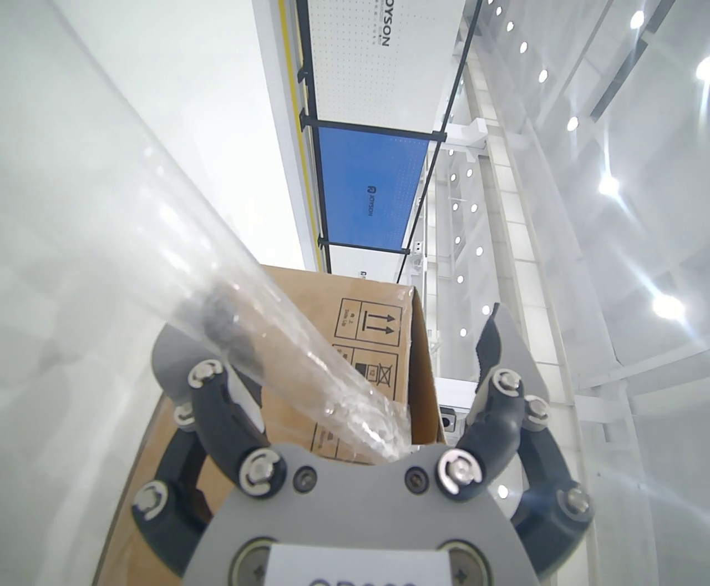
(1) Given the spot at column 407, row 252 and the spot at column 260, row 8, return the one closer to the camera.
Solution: the spot at column 260, row 8
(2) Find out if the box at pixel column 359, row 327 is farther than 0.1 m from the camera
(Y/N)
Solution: Y
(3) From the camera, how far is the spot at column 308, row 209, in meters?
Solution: 2.71 m
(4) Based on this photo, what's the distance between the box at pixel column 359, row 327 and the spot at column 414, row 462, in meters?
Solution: 0.14 m
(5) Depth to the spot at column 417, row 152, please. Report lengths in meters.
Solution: 2.22 m
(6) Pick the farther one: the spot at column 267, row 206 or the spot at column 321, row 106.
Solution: the spot at column 321, row 106
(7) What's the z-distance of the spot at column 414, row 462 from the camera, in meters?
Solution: 0.06 m
